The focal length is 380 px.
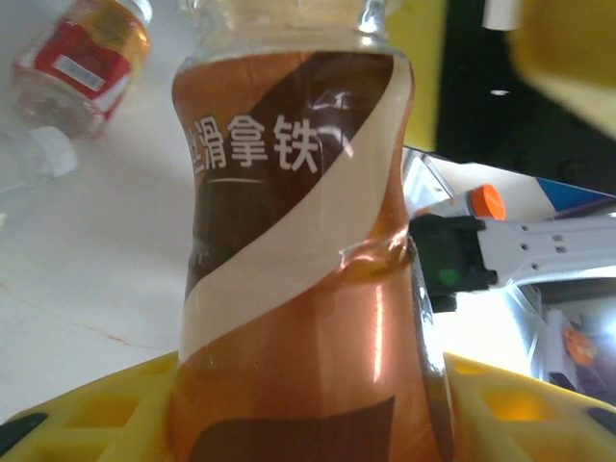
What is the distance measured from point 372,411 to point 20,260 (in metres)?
0.262

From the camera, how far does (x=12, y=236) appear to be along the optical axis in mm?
238

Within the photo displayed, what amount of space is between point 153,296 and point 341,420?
0.844 ft

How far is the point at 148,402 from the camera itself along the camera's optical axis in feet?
0.220

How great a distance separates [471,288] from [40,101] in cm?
34.2

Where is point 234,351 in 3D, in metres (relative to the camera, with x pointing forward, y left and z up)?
(0.063, 0.012, -0.020)

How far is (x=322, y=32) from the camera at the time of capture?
0.066 m

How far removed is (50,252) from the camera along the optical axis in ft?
0.817

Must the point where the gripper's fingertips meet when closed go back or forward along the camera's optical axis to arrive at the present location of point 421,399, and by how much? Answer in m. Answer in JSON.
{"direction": "back", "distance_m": 0.028}

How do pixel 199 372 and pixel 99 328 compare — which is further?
pixel 99 328

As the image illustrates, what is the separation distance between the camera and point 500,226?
12.80 inches

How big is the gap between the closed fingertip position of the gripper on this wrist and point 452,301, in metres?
0.259

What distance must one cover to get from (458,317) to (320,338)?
55.9 centimetres

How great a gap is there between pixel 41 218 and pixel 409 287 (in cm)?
26.8

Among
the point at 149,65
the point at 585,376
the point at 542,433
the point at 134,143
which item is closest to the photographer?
the point at 542,433

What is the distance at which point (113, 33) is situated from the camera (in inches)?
10.25

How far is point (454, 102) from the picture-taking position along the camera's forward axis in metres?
0.125

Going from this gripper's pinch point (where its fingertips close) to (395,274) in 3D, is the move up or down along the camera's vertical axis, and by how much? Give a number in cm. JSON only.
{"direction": "up", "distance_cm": 2.7}

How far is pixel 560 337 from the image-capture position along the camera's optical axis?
2.486 feet

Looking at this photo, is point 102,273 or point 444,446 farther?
point 102,273

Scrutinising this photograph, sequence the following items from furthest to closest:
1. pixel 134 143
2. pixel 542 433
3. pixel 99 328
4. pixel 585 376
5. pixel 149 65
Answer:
pixel 585 376, pixel 149 65, pixel 134 143, pixel 99 328, pixel 542 433

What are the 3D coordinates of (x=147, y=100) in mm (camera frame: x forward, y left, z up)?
(329, 141, 114)

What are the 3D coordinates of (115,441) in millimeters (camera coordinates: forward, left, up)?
(56, 29, -32)

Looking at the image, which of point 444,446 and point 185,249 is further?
point 185,249

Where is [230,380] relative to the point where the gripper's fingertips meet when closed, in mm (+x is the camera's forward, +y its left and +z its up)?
(-31, 15, 10)

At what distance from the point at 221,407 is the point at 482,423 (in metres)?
0.043

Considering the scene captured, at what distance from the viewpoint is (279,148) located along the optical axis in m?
0.064
